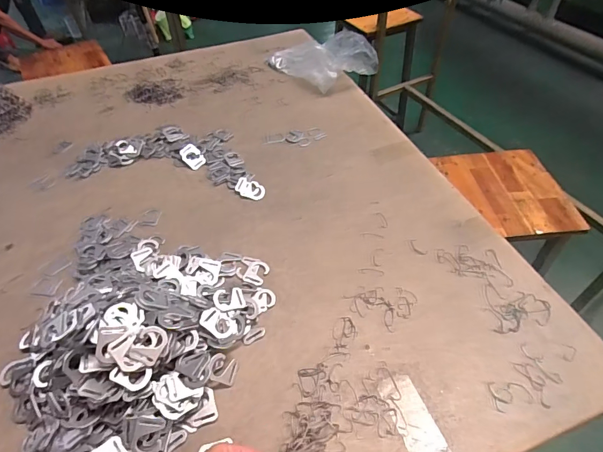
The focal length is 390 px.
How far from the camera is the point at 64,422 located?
47.5 cm

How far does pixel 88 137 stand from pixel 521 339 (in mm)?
949

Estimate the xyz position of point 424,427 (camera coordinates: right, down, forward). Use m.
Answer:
(0.152, 0.248, 0.478)

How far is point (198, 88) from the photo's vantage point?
40.25 inches

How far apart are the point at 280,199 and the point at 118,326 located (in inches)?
14.47

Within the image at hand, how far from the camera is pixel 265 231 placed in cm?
69.8

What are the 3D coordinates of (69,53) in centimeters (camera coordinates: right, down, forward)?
(-90.6, -67.5, 152.1)

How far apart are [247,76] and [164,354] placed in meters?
0.803

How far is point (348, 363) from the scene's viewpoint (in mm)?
537

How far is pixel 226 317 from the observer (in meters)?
0.542

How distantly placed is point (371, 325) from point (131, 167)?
58.9cm

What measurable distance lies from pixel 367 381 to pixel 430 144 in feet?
5.891

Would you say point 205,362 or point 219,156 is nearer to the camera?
point 205,362

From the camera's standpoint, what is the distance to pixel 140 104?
3.222 ft

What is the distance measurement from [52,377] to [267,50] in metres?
1.003

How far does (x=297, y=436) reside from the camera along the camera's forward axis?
1.546ft

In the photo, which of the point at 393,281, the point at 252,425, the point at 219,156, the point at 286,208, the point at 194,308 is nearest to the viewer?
the point at 252,425

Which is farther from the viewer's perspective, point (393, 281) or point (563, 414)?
point (393, 281)

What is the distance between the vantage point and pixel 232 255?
26.05 inches

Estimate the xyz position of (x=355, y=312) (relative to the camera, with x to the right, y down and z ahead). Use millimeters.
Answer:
(82, 131, 587)

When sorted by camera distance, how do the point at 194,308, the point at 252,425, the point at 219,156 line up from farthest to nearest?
the point at 219,156
the point at 194,308
the point at 252,425

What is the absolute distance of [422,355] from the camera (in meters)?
0.536
